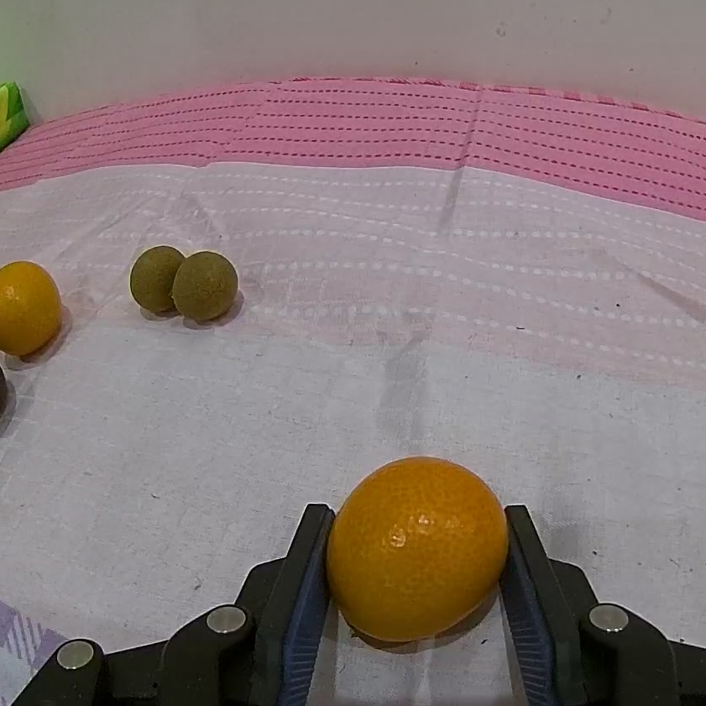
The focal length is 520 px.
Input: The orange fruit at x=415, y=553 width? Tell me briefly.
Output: Maybe 3.9 centimeters.
